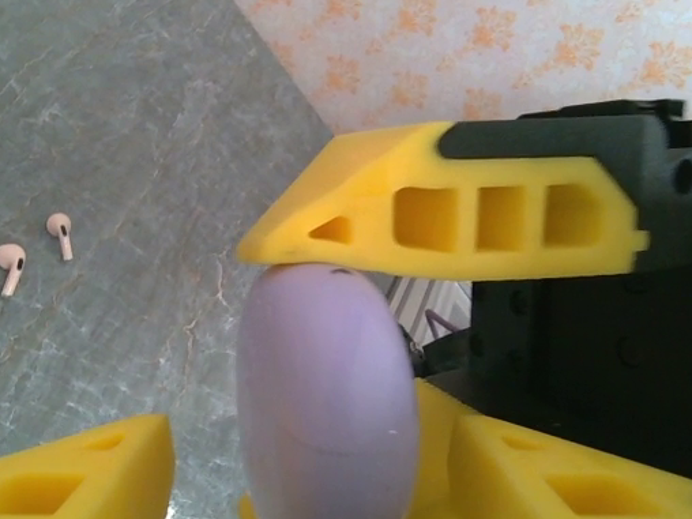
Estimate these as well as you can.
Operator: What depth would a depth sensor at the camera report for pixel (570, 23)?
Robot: Roughly 60.4 cm.
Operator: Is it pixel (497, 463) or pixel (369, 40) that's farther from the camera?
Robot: Pixel (369, 40).
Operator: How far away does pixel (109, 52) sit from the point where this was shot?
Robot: Roughly 45.1 cm.
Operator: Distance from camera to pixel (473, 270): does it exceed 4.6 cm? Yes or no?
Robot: Yes.
